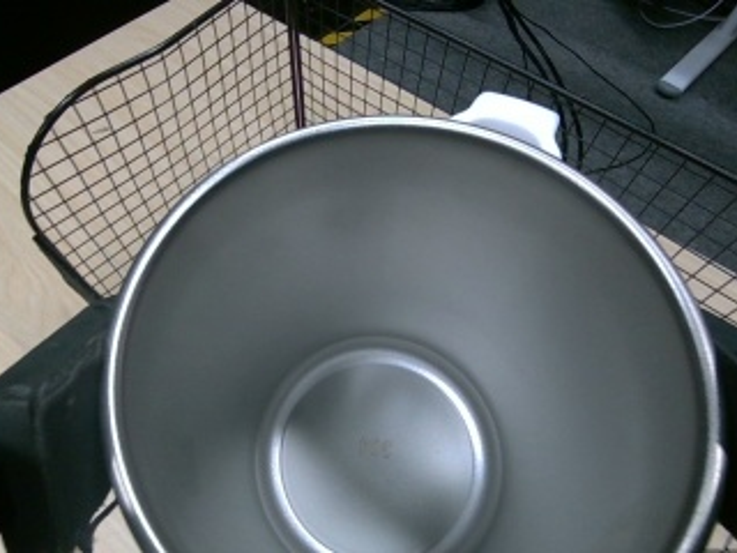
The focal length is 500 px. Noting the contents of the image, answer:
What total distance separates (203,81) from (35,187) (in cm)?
18.2

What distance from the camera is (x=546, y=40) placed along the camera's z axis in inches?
63.53

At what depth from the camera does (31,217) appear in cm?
24.4

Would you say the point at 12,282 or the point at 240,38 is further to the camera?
the point at 240,38

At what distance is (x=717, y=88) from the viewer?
152.9 centimetres

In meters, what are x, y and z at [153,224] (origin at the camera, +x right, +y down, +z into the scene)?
(-0.169, -0.041, 0.383)

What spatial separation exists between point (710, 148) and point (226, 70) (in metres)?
1.415

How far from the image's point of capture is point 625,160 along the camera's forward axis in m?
1.331

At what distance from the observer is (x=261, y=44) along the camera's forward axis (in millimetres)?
511

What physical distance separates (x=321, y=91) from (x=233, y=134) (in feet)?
0.285

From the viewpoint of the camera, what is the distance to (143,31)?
1.659 ft

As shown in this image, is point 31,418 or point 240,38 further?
point 240,38

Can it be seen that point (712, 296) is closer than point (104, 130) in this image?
Yes

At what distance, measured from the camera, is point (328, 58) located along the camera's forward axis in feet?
1.632

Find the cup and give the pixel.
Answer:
(408, 381)

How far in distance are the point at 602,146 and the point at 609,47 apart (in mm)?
485

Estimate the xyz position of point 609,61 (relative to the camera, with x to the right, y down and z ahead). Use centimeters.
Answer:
(73.9, -66.4, 157.2)

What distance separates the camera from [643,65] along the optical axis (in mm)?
1567
